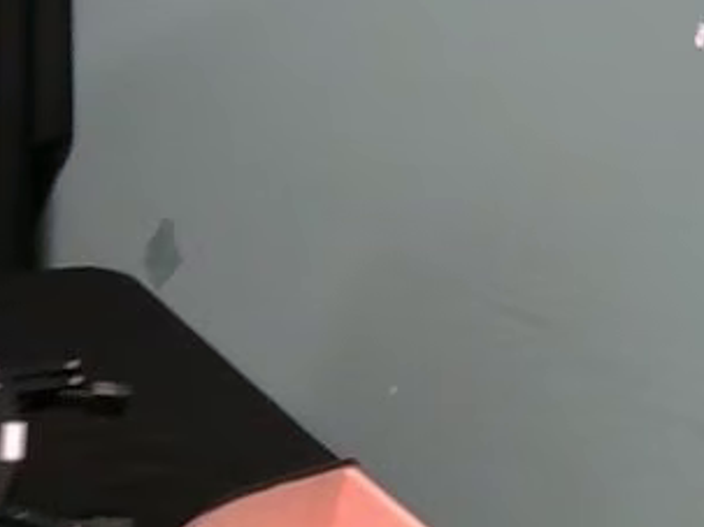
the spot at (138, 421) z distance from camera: 0.694 metres
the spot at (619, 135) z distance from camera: 0.506 metres
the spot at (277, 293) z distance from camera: 0.762 metres
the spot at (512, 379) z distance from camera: 0.577 metres
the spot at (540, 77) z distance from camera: 0.542 metres
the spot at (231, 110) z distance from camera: 0.789 metres
